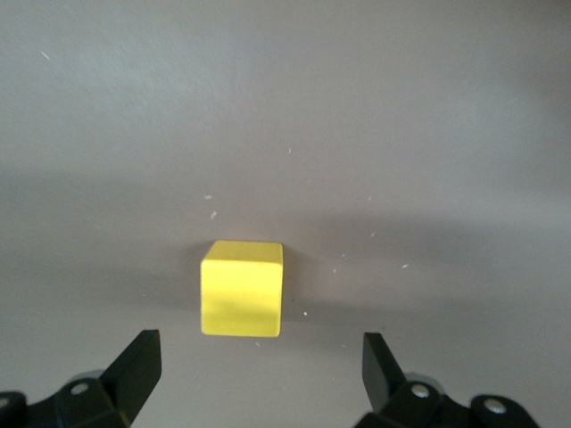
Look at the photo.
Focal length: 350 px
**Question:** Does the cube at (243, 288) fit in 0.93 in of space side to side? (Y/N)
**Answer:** N

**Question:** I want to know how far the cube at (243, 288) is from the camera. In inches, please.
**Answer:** 7.8 in

